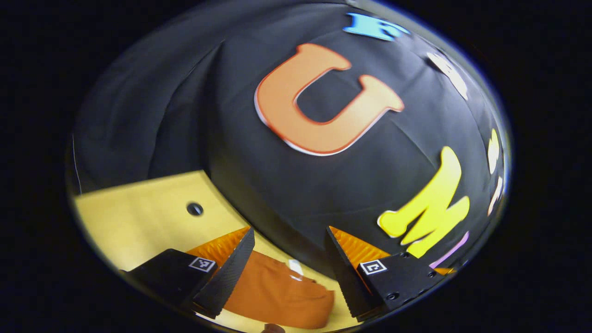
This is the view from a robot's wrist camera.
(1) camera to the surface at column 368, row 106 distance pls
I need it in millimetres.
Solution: Approximately 289 millimetres.
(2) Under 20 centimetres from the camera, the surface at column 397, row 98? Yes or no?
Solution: No.
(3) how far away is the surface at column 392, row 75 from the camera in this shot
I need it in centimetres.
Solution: Approximately 25.9 centimetres.
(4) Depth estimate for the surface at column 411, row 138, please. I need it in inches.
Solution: Approximately 10.8 inches.
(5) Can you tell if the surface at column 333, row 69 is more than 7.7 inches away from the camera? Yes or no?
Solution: Yes.
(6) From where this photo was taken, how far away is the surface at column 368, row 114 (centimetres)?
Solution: Approximately 29.2 centimetres.
